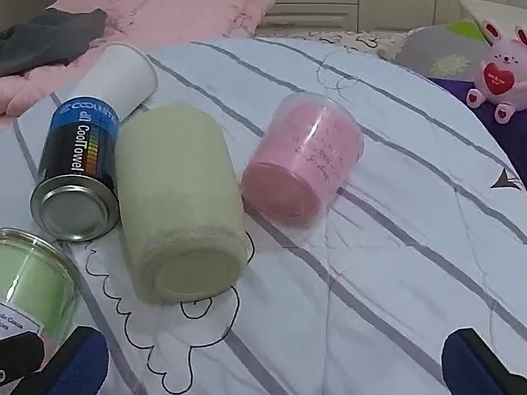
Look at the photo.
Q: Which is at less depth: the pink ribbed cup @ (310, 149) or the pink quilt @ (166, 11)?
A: Pretty sure it's the pink ribbed cup.
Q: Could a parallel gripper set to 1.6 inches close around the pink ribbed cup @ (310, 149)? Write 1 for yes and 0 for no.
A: 0
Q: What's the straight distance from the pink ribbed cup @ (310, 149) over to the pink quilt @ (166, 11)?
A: Somewhere around 43.0 inches.
